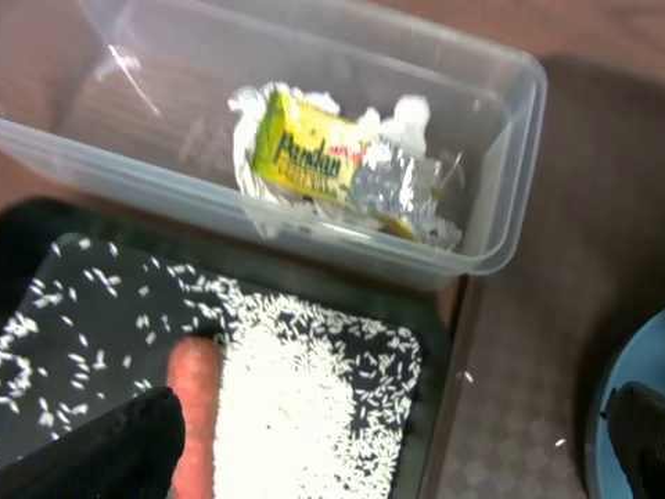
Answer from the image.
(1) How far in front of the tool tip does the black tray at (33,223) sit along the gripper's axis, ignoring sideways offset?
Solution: 0.175 metres.
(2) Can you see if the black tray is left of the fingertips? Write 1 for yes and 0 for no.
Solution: 1
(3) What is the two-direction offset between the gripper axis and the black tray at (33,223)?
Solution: Left: 0.215 metres, then down: 0.031 metres.
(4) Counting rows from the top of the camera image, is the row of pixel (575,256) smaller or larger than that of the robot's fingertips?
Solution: Smaller.
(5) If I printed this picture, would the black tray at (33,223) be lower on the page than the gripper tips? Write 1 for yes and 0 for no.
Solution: 0.
